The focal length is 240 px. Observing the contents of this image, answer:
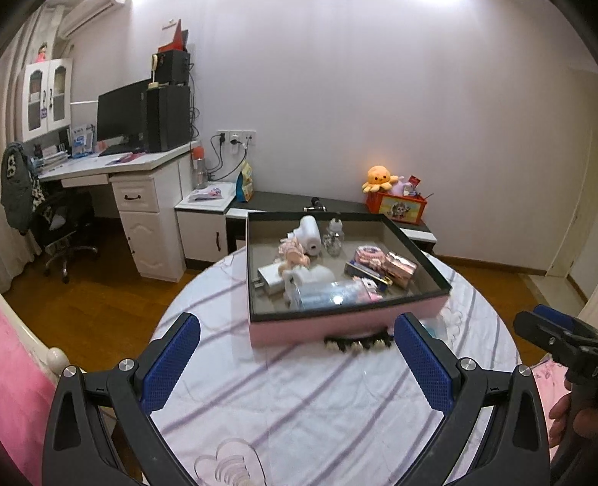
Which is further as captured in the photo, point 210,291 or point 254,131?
point 254,131

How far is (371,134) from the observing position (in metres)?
1.255

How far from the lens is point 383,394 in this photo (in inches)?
8.22

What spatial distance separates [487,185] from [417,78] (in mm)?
952

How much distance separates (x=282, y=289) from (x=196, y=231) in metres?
1.059

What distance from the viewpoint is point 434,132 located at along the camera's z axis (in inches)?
47.02

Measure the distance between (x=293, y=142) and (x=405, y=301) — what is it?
1.255 metres

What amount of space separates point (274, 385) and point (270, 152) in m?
1.345

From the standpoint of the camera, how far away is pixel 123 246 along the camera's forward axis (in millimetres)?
1457

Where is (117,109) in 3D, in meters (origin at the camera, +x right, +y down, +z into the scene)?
(-1.183, -0.887, 1.008)

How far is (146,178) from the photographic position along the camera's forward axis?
2.946ft

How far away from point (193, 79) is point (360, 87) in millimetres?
1010

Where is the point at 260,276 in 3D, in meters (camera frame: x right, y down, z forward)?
(-0.055, 0.047, 0.329)

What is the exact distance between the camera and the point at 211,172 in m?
1.411

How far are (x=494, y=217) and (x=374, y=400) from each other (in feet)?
6.619

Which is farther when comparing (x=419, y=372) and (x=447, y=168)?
(x=447, y=168)

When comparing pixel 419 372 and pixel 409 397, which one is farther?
pixel 409 397

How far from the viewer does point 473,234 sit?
60.95 inches

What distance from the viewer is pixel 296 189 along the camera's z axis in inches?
57.98

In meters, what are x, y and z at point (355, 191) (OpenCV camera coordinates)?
(0.361, -0.328, 1.457)

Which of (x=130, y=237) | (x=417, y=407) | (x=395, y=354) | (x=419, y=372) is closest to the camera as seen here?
(x=419, y=372)

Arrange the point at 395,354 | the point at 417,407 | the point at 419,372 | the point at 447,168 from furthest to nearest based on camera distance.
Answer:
the point at 447,168, the point at 395,354, the point at 417,407, the point at 419,372

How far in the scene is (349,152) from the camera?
52.27 inches
